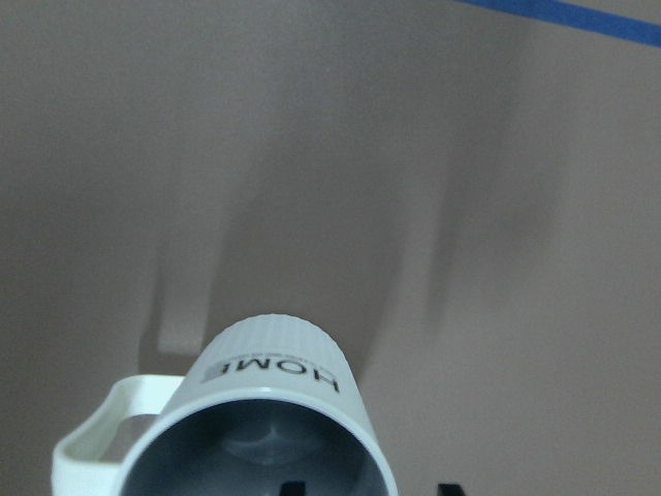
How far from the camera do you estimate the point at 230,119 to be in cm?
21.7

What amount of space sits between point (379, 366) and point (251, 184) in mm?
107

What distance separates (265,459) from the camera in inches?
8.86

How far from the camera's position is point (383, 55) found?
8.59 inches

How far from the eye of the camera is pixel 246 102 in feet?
0.71

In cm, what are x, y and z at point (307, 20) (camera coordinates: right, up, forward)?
(-1.1, 10.2, 21.4)

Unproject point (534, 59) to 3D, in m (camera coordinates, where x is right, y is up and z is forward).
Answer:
(0.095, 0.087, 0.223)

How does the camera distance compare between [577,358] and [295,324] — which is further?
[577,358]

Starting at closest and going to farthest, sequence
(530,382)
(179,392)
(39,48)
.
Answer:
(179,392), (39,48), (530,382)

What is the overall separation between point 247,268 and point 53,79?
0.12m

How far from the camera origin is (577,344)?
0.789 ft

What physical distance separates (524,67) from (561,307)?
0.12m

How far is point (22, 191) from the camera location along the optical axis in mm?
214

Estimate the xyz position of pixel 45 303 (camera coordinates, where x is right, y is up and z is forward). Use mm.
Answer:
(-132, -26, 220)

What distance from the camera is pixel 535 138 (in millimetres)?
227

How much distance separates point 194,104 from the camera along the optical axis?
0.705 feet

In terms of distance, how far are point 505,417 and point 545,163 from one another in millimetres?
128

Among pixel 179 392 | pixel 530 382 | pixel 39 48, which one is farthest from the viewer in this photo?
pixel 530 382

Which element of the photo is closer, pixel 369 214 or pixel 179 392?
pixel 179 392

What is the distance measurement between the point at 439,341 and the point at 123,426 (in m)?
0.15

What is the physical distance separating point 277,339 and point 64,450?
7.8cm

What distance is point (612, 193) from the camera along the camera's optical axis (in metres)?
0.23

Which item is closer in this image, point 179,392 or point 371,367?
point 179,392
